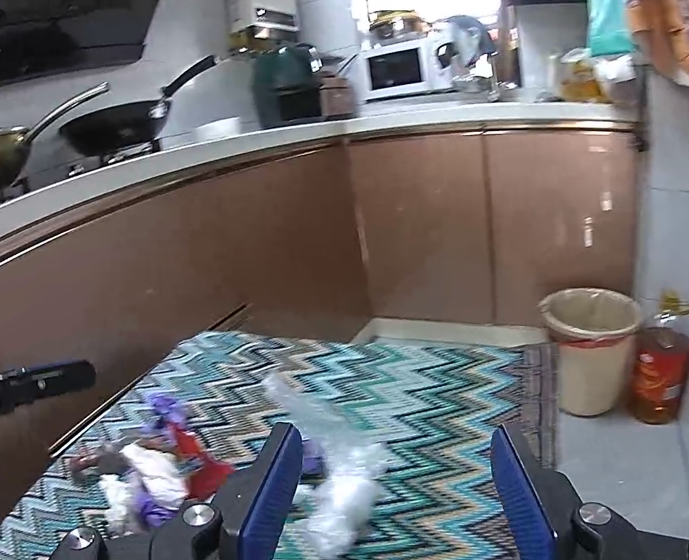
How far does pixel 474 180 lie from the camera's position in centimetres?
122.0

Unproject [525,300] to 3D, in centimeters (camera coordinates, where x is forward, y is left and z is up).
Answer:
(127.7, -57.8, -5.8)

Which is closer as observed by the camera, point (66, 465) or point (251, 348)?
point (66, 465)

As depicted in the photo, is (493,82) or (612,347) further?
(493,82)

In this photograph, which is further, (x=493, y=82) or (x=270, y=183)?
(x=493, y=82)

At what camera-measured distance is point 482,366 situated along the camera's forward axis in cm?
49.1

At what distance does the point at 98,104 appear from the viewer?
44.42 inches

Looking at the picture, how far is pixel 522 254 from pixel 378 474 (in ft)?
3.44

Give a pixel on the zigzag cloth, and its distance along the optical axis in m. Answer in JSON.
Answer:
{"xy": [403, 389], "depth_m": 0.485}

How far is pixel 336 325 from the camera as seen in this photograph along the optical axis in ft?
4.45

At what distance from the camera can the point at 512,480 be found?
0.288 feet

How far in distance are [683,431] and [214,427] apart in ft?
3.55

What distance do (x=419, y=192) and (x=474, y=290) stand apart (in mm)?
366

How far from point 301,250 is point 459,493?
92.2 cm

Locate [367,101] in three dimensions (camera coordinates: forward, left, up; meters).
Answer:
(1.852, -0.090, 0.831)

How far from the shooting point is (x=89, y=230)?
24.58 inches

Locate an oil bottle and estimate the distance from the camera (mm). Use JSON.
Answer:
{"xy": [658, 363], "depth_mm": 820}

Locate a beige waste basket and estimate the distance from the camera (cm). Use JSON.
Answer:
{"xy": [586, 347], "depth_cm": 88.1}

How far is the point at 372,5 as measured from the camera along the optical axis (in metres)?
1.74

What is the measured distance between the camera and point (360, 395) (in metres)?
0.49
